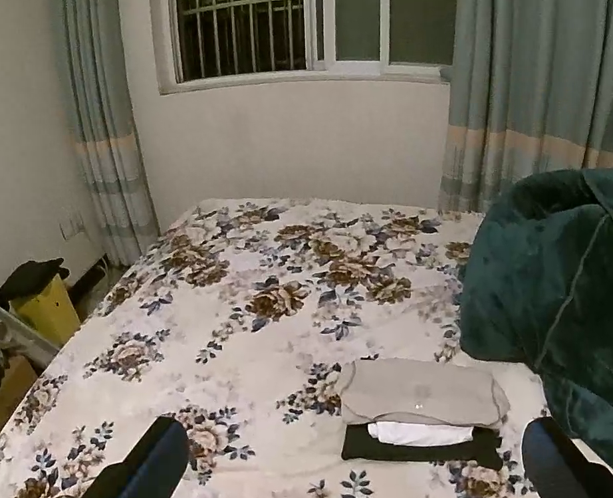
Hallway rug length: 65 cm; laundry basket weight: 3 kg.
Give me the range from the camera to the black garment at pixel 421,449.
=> approx. 68.1 centimeters
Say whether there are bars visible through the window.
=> Yes, there are bars visible through the left part of the window.
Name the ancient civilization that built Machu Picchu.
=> The Inca
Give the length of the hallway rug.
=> 65 cm
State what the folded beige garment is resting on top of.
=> The folded beige garment is resting on top of white and black folded fabric.
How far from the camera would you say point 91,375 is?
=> approx. 93.4 centimeters
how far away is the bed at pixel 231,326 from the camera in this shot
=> approx. 106.1 centimeters
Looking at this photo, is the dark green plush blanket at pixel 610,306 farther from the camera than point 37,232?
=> no
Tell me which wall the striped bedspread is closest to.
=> The bedspread is floral, not striped.
